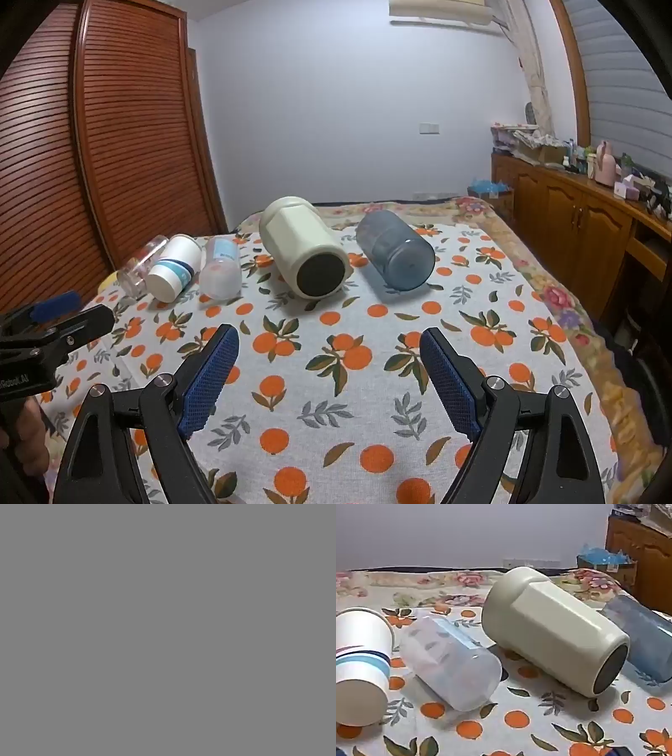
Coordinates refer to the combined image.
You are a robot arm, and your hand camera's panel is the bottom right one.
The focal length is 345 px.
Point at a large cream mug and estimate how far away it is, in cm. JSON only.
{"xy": [556, 632], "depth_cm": 29.5}
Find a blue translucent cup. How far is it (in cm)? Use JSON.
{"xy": [653, 642], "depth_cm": 32.2}
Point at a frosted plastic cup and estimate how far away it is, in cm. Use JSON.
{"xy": [451, 661], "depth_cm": 26.6}
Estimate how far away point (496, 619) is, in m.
0.336
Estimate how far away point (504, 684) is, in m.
0.322
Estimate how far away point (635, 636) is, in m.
0.337
